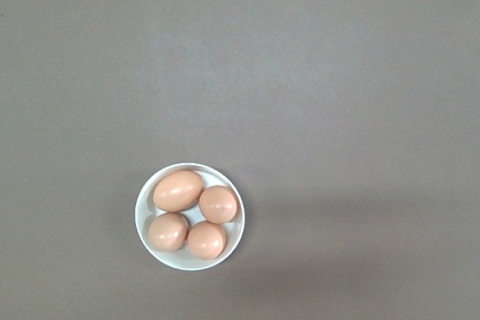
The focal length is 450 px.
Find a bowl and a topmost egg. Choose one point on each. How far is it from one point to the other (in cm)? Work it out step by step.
Bowl: at (181, 259), depth ≈ 49.9 cm
Topmost egg: at (177, 193), depth ≈ 48.8 cm
Difference in the image plane ≈ 7.3 cm
Depth difference = 49.9 − 48.8 = 1.1 cm
Straight-line distance = √(difference in the image plane² + depth difference²) = √(7.3² + 1.1²) = 7.4 cm
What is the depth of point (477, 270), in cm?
55.1
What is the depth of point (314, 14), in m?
0.495
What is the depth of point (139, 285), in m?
0.546
